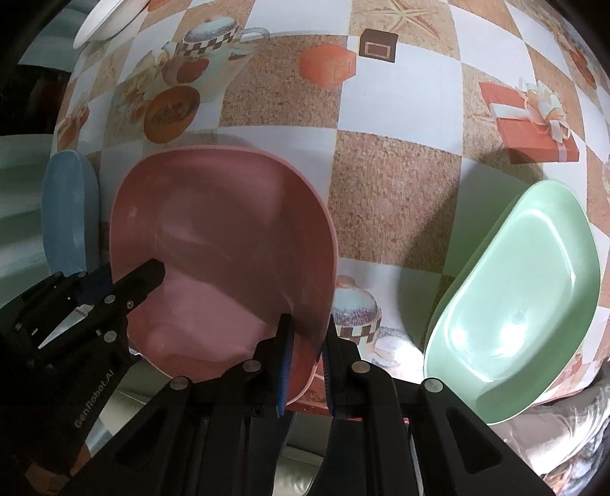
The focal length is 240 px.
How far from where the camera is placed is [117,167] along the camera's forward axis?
18.8cm

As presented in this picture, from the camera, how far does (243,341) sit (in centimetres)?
15.3

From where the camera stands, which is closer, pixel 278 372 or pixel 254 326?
pixel 278 372

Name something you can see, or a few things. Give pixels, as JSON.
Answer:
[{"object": "pale green plastic bowl", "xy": [518, 305]}]

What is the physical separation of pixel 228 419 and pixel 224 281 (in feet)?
0.37

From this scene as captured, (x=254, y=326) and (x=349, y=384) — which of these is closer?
(x=349, y=384)

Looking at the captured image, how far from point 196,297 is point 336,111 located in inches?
6.42

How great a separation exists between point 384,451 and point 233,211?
0.13 meters

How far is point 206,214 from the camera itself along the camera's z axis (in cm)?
13.6

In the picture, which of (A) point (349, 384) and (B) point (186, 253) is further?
(B) point (186, 253)

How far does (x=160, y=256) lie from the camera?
144 millimetres

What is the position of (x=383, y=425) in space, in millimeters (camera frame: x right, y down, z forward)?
(19, 42, 45)

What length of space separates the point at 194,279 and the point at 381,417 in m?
0.15

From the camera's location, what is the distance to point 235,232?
13.8cm

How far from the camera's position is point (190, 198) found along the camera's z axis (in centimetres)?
13.0

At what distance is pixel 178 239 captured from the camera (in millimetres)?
145

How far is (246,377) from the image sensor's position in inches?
2.55

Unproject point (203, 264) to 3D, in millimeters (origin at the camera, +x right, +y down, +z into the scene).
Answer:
(-71, 5, 150)
